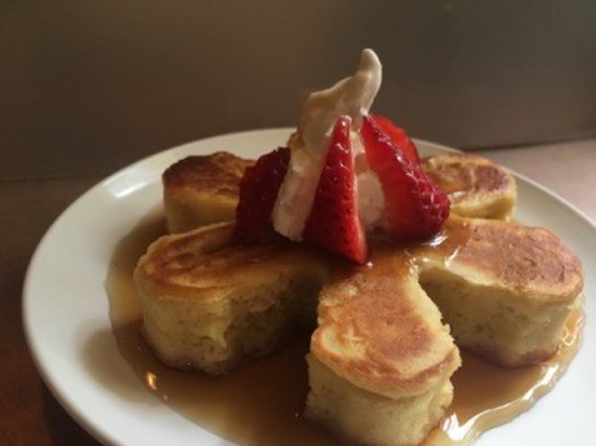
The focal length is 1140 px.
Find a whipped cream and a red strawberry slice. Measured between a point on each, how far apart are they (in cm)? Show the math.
Whipped cream: pixel (318, 145), depth ≈ 37.4 cm
Red strawberry slice: pixel (337, 200), depth ≈ 36.5 cm
Difference across the image ≈ 2.0 cm
Depth difference = 37.4 − 36.5 = 0.9 cm
Distance = √(difference across the image² + depth difference²) = √(2.0² + 0.9²) = 2.2 cm
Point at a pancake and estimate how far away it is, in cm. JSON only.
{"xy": [362, 308], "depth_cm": 35.7}
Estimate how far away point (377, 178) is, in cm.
38.2
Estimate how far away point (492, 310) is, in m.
0.380
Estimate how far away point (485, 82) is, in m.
0.544
